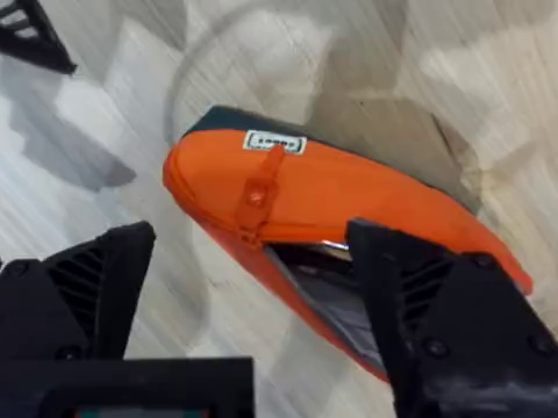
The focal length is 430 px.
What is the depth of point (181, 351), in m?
0.40
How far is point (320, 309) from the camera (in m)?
0.25
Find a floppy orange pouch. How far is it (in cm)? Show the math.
Location: (269, 186)
Edges: (281, 299), (394, 171)
Span in the image = √((394 − 281)² + (299 − 171)²) = 171 px
Physical span ≈ 10.1 cm
Depth = focal length × physical span ÷ span in the image = 430 × 10.1 ÷ 171 = 25.4 cm
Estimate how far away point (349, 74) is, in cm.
27.7
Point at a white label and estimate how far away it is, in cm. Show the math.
Location: (260, 139)
Edges: (245, 139), (305, 145)
Span in the image = √((305 − 245)² + (145 − 139)²) = 60 px
Physical span ≈ 3.7 cm
Depth = focal length × physical span ÷ span in the image = 430 × 3.7 ÷ 60 = 26.5 cm
